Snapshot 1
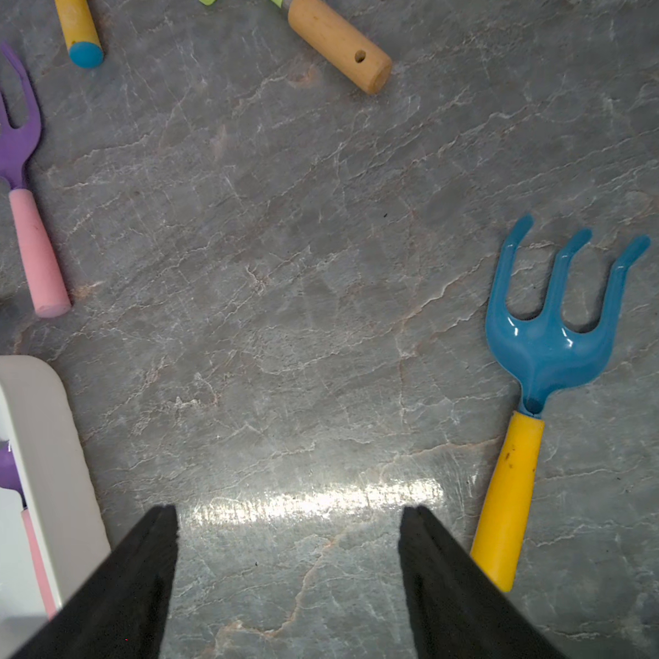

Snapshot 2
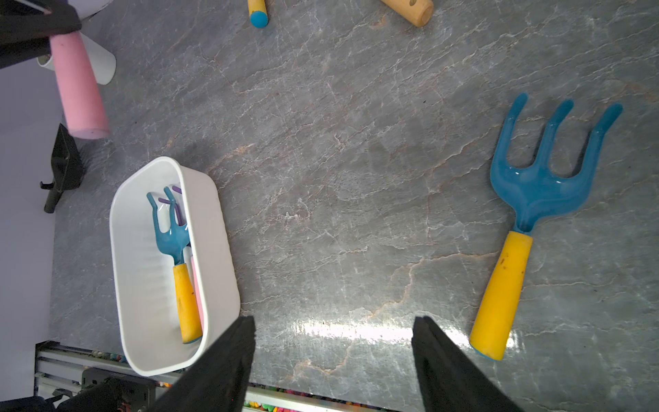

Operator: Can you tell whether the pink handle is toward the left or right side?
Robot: Left
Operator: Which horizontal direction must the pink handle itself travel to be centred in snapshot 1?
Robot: Right
